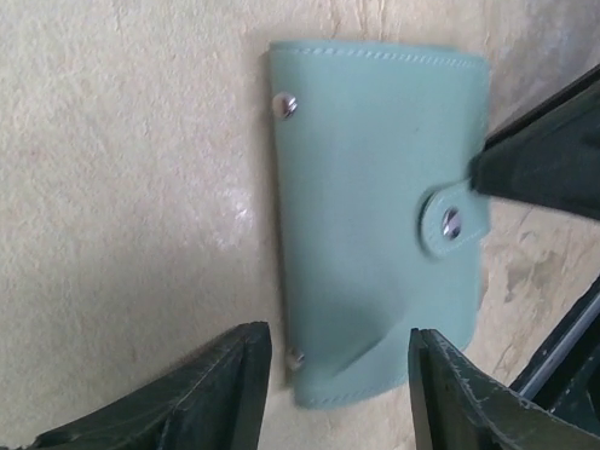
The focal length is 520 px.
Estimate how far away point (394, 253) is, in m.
0.159
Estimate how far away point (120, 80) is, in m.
0.119
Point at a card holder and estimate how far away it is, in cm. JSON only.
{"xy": [381, 105], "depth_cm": 14.5}
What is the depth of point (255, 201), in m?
0.145
